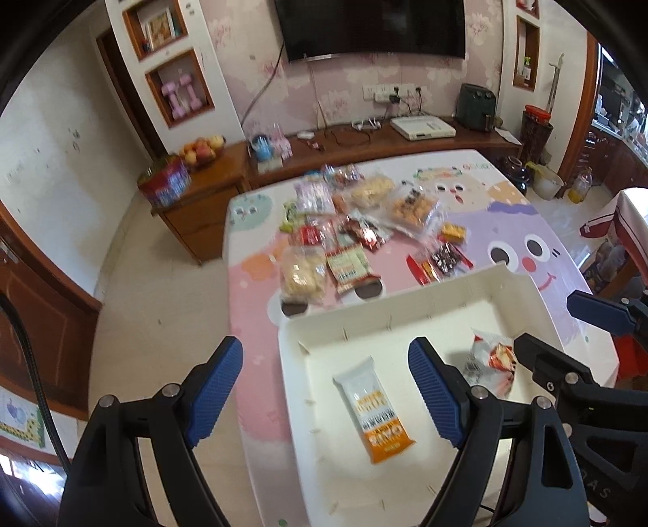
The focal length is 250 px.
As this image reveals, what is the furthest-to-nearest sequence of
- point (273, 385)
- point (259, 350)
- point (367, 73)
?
1. point (367, 73)
2. point (259, 350)
3. point (273, 385)

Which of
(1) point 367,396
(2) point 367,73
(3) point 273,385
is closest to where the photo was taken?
(1) point 367,396

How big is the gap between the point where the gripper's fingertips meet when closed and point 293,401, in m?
0.131

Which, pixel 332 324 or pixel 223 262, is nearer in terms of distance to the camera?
pixel 332 324

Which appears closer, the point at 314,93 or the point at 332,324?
the point at 332,324

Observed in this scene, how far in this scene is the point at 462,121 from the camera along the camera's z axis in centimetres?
118.2

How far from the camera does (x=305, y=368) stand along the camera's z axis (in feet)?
0.999

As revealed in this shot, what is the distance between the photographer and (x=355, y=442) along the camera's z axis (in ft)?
0.803

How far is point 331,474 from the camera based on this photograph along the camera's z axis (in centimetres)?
22.5

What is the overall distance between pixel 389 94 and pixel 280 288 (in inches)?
56.07

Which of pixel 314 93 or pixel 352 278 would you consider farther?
pixel 314 93

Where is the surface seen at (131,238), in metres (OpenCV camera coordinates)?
(-1.671, -0.316, 1.687)

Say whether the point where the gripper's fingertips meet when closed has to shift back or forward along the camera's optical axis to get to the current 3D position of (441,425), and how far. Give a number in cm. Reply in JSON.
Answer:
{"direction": "back", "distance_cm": 5.8}

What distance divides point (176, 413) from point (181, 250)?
1.650m

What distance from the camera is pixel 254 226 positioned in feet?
1.544

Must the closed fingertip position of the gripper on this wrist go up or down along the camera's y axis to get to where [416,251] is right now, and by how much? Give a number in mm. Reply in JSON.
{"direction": "up", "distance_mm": 72}

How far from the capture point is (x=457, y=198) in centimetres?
43.4

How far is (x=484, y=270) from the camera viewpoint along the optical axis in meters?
0.256

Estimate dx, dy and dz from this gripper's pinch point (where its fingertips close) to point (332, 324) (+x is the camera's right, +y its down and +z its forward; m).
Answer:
(0.012, 0.022, 0.151)

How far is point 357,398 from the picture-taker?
0.264 metres

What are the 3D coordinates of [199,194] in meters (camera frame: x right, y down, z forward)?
(-0.538, -0.353, 0.960)

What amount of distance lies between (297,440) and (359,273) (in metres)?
0.235

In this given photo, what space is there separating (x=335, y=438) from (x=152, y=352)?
4.149ft

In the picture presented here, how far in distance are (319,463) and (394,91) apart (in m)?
1.672

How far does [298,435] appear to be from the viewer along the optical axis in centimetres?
20.1

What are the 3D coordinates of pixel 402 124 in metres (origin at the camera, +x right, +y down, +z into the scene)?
(0.449, -0.839, 1.161)

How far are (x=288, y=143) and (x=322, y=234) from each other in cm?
99.0
